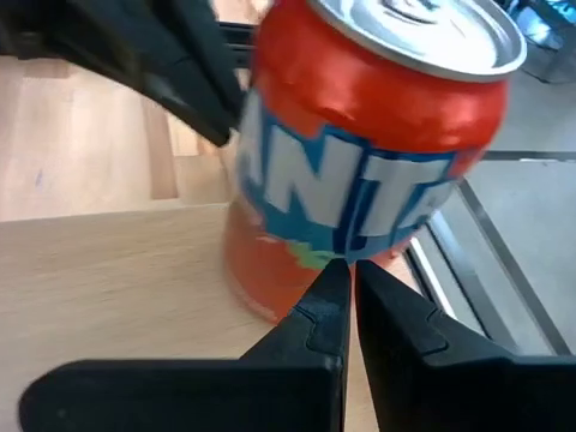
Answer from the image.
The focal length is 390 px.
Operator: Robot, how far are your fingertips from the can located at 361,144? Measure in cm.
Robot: 4.1 centimetres.
